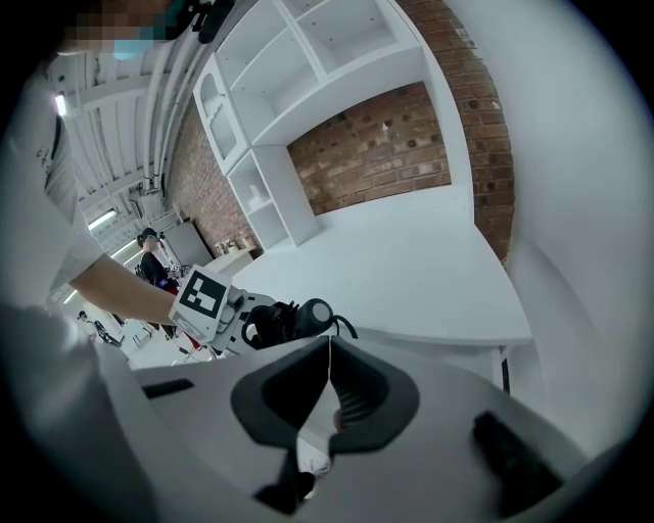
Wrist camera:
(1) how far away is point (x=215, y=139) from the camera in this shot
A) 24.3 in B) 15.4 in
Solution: A
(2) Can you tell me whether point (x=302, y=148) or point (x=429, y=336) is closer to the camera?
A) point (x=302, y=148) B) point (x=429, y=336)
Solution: B
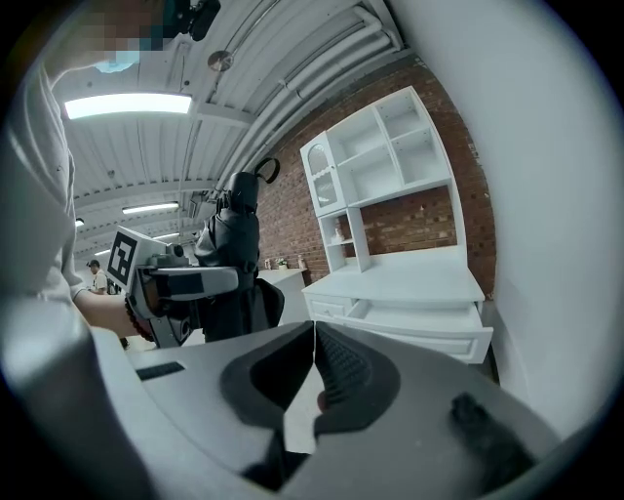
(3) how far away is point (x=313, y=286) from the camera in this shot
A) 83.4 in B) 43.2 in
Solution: B
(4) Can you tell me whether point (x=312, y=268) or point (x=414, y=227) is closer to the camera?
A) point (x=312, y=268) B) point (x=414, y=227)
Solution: B
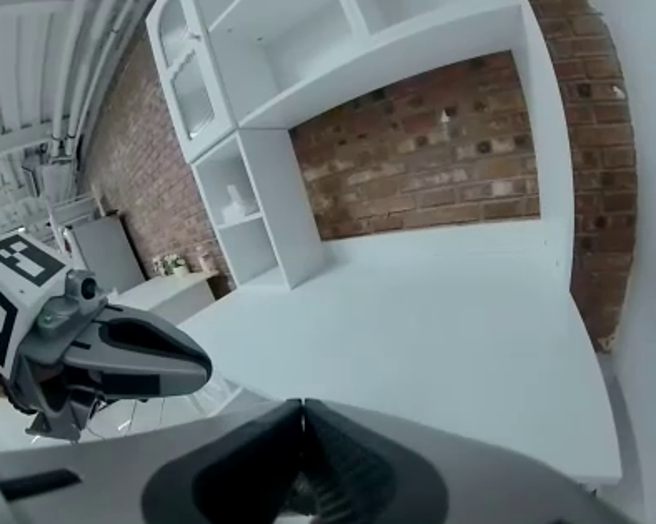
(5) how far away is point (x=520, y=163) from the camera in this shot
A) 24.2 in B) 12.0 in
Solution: A
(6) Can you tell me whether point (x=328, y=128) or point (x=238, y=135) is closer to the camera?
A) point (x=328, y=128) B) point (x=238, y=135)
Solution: B
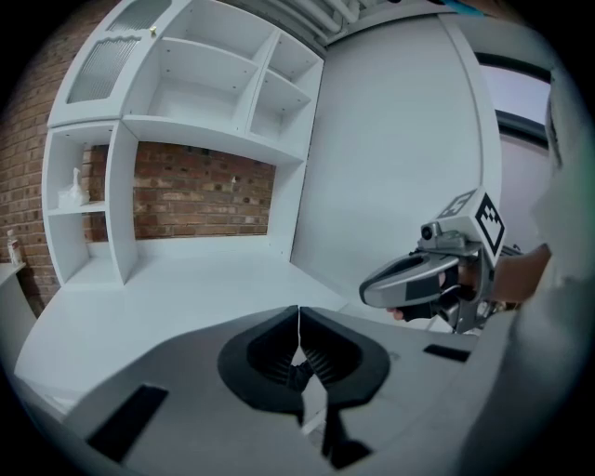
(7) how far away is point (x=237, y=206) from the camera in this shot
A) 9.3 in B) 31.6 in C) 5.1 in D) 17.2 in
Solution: B
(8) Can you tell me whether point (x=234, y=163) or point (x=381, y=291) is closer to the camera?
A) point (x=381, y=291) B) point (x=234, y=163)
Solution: A
